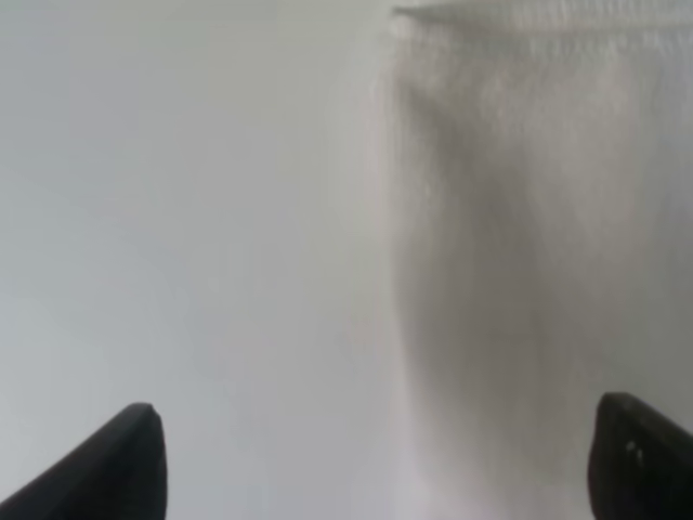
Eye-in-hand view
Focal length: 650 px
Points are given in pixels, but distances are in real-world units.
For the log: distance between the point at (x=154, y=431) and the point at (x=166, y=384)? -> 3 inches
What is the range offset of the point at (x=206, y=49) behind the point at (x=154, y=431)? -> 3 inches
Please compute the straight-line distance between the point at (x=461, y=483) and the point at (x=676, y=270). -> 3 inches
How far back from the lens is the point at (x=618, y=80)? -> 7 inches
